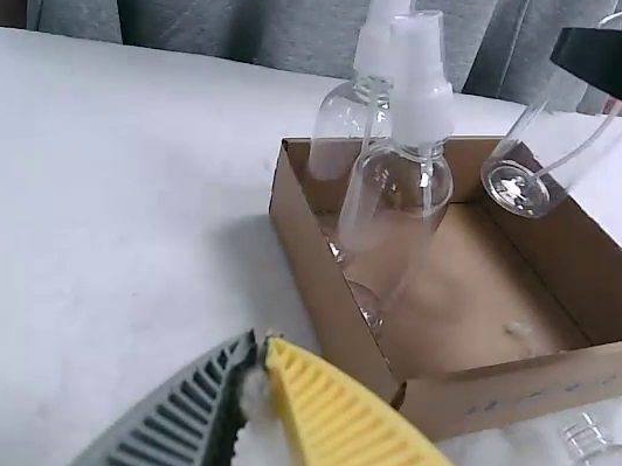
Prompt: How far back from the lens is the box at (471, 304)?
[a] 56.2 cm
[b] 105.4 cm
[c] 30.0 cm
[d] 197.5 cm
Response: [c] 30.0 cm

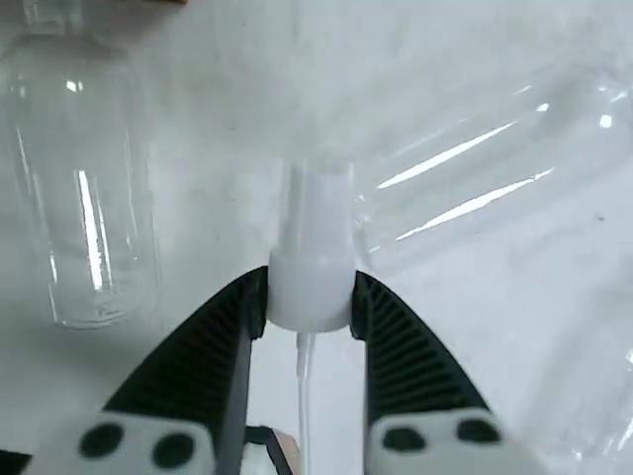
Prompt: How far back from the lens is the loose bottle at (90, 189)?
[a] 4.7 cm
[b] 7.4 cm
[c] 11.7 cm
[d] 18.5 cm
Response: [d] 18.5 cm

